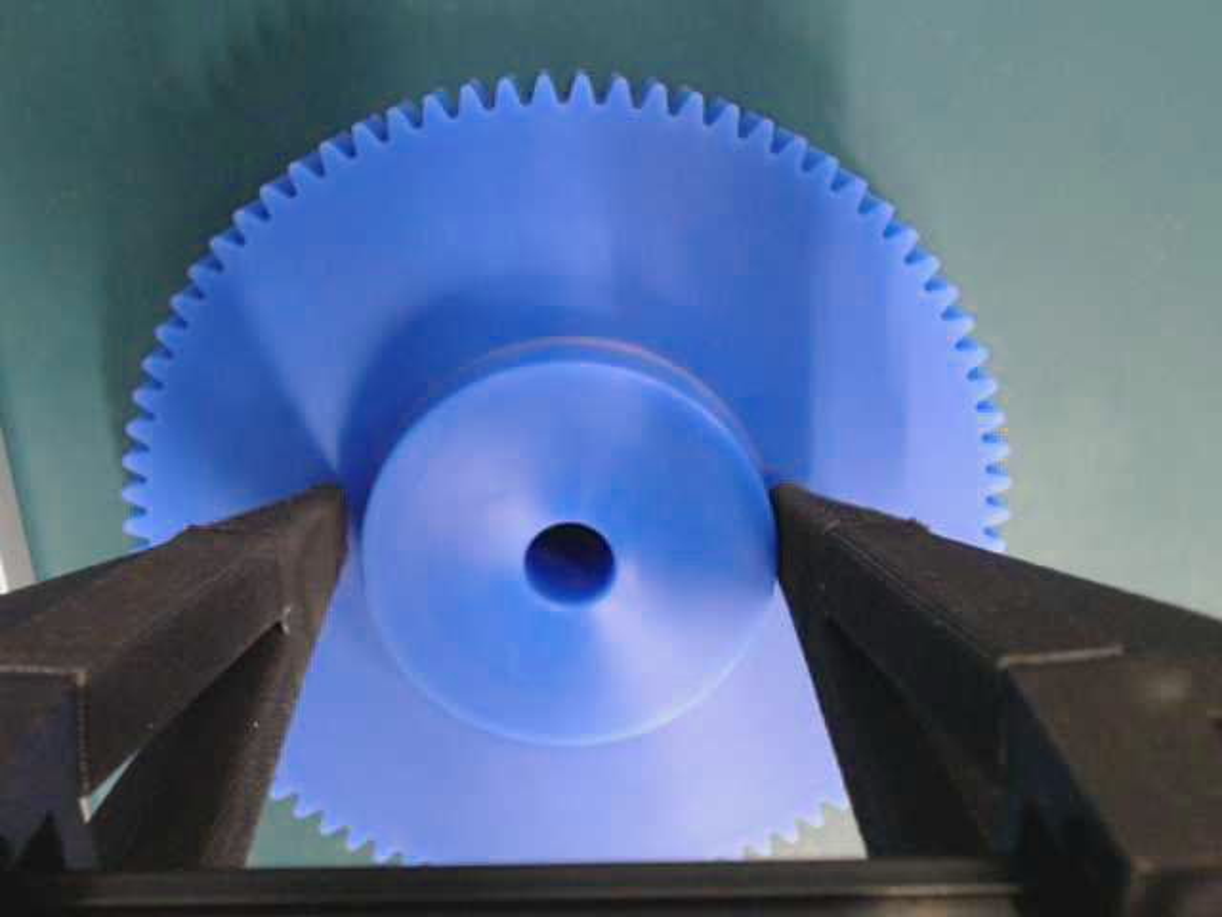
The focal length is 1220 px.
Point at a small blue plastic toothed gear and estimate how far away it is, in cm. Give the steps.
Position in the image: (558, 323)
Opposite edges: (134, 475), (999, 460)
Size in the image = √((999 - 134)² + (475 - 460)²) = 865 px
Physical size ≈ 12.3 cm
Distance = focal length · physical size / size in the image = 1220 · 12.3 / 865 = 17.3 cm
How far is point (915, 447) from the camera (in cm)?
17.3
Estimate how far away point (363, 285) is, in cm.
16.0
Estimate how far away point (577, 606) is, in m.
0.169
